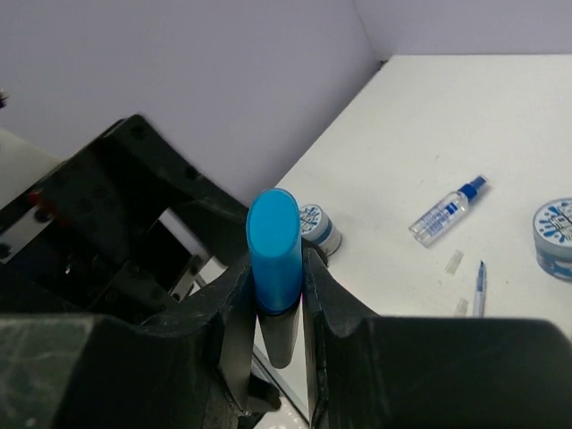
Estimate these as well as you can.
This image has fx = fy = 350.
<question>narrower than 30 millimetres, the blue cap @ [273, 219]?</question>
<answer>Yes.</answer>
